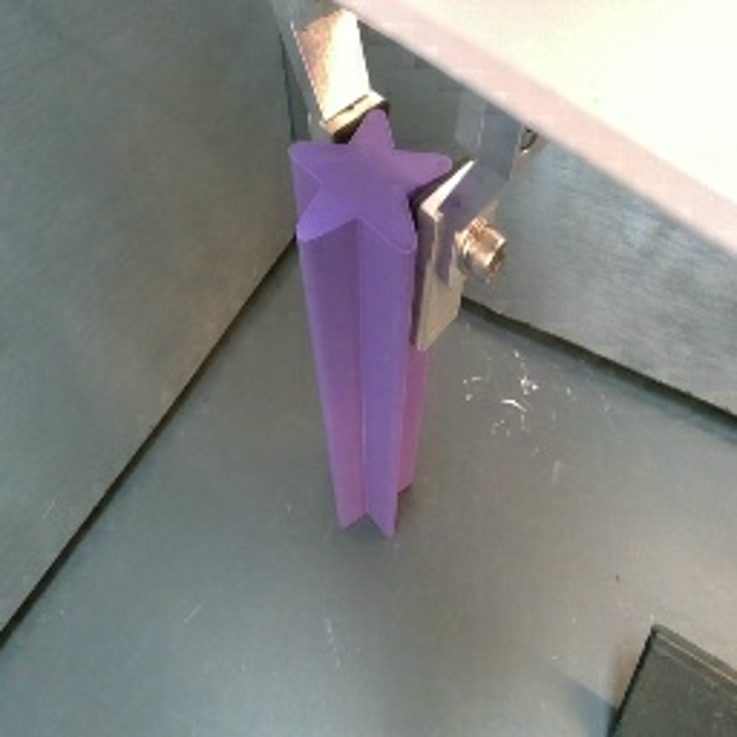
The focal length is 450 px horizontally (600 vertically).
1. How far do you reckon pixel column 577, row 686 is from pixel column 272, row 695, in cm? Round it. Return JSON.
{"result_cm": 13}
2. Let me check the distance from pixel column 113, row 130 to pixel column 493, row 559. Give it in cm. Round it. Return JSON.
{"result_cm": 27}
3. From the camera, how far is pixel column 577, row 686, in cm? Round it. Return JSON.
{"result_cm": 19}
4. What is the depth value of pixel column 272, row 695, in cm? Round it. Return JSON.
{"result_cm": 20}
5. distance from camera to pixel column 493, row 559, in cm? Round it. Return JSON.
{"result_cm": 22}
6. Estimate the camera's range to pixel column 113, row 130. Give it in cm. Round it. Return JSON.
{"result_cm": 26}
7. Distance of pixel column 479, row 703 from camera < 8 cm? Return JSON.
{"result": false}
